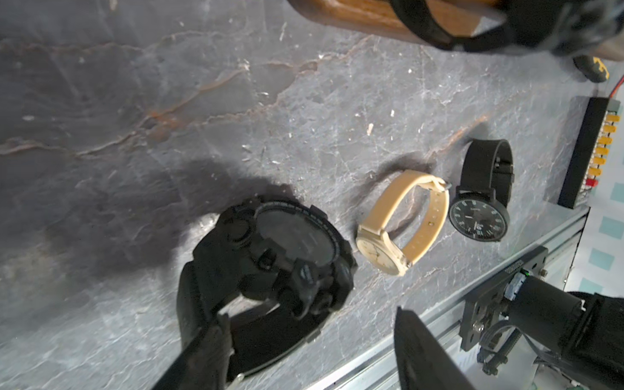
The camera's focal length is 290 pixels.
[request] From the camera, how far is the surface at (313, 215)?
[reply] Close to 5.4 in.
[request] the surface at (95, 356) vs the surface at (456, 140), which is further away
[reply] The surface at (456, 140) is further away.
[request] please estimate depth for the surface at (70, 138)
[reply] About 3.5 in.
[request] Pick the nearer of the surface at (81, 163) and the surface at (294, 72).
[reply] Looks like the surface at (81, 163).
